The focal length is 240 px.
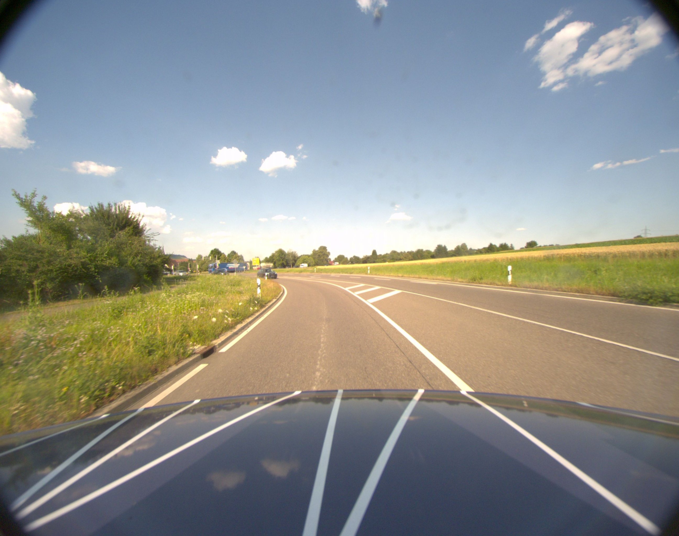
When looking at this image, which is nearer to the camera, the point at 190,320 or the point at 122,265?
the point at 190,320

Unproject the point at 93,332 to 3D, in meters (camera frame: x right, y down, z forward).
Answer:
(-4.93, 1.23, 4.76)

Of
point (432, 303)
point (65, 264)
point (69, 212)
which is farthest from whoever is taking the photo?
point (69, 212)

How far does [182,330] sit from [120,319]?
2.24 metres

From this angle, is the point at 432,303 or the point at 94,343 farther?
the point at 432,303

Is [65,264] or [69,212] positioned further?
[69,212]

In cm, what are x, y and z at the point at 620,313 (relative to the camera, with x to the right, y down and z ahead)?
(762, 116, 649)

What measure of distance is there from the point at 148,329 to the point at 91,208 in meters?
30.8

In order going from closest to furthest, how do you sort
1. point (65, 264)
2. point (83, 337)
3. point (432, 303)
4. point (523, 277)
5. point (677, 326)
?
point (83, 337)
point (677, 326)
point (432, 303)
point (65, 264)
point (523, 277)

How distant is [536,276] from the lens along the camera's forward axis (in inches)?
526

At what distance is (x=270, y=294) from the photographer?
12.5 metres

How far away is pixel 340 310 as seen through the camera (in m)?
8.99

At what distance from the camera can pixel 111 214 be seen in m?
25.4

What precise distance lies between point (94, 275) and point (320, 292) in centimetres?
1212

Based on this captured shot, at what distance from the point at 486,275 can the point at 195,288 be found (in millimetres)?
18393

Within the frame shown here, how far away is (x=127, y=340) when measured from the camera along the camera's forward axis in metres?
4.26

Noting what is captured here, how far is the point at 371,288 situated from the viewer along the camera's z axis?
1612cm

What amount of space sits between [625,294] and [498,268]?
10.5 metres

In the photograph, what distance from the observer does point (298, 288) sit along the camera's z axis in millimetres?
19427

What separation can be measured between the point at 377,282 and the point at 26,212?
68.1 feet

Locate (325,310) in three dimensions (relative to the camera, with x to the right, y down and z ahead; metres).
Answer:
(-0.58, 1.52, 9.16)

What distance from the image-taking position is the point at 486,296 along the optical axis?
10288mm

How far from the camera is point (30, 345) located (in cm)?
390
